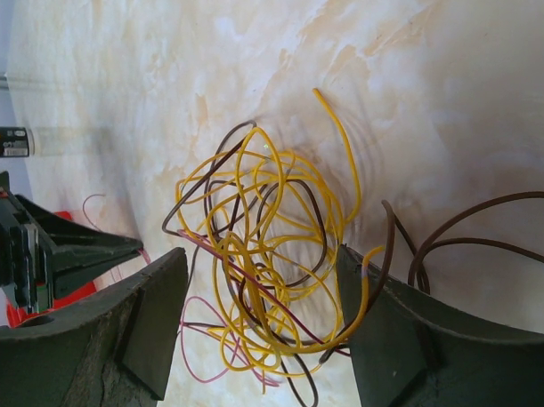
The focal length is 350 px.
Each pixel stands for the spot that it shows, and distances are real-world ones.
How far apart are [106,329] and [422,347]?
6.5 cm

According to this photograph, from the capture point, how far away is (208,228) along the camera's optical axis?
0.718 ft

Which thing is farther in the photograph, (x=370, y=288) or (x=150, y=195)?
(x=150, y=195)

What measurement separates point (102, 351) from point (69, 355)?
13 millimetres

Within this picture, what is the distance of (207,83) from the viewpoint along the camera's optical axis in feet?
0.717

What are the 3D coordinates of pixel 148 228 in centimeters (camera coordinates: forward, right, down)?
(31.6, -11.3, 2.3)

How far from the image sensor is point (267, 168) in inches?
7.42

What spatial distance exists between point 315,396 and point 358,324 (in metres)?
0.102

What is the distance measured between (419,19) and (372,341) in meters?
0.109

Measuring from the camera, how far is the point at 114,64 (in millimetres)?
322

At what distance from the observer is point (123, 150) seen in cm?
33.3

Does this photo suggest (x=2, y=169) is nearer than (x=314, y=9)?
No

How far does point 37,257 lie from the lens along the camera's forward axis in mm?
260

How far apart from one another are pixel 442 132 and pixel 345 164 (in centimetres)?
4.3

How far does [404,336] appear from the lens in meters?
0.077

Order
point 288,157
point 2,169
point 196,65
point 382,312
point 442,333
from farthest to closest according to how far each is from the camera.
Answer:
point 2,169 → point 196,65 → point 288,157 → point 382,312 → point 442,333

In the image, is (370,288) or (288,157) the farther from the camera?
(288,157)

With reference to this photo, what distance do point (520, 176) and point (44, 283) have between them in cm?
31.0

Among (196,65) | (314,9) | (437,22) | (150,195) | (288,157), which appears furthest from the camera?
(150,195)

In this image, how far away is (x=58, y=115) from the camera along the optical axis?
0.491 metres

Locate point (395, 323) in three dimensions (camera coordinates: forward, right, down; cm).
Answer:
(8.2, 3.0, 2.9)

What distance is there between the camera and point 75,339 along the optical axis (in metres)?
0.061

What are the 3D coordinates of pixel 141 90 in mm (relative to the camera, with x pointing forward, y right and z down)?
(288, -108, -94)
